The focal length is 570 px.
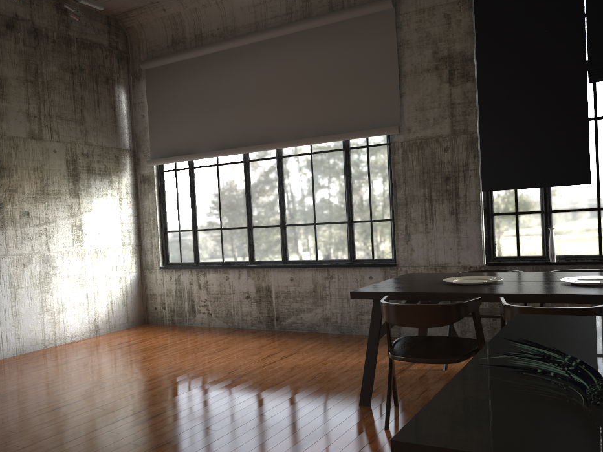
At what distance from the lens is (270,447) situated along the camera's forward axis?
4.13 metres

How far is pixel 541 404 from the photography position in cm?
105

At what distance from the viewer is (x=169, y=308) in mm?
9762

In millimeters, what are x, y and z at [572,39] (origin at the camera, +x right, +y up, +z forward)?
(3100, 2132, 6659)

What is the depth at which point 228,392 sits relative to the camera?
558 centimetres

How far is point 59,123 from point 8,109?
2.67 ft

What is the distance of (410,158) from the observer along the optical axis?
7.62 m

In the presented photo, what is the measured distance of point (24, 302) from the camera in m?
8.02

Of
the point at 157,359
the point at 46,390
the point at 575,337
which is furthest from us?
the point at 157,359

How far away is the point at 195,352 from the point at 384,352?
2.46m

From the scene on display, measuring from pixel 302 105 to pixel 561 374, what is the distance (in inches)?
293

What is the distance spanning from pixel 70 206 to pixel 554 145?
684cm

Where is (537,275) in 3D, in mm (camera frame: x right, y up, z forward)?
(2258, -470, 5484)

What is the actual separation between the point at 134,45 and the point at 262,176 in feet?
11.3

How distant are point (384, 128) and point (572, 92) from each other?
7.36ft

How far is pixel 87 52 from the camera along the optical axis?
30.2ft

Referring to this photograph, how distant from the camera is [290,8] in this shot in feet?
27.7

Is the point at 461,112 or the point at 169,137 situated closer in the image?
the point at 461,112

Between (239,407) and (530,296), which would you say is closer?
(530,296)

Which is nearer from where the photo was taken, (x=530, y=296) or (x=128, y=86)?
(x=530, y=296)

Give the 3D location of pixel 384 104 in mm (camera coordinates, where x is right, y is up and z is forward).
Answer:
(1111, 1625, 7730)

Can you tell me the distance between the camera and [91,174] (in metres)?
9.16

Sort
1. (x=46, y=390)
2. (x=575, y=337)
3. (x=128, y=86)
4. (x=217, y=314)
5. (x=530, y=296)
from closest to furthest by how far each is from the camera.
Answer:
(x=575, y=337)
(x=530, y=296)
(x=46, y=390)
(x=217, y=314)
(x=128, y=86)
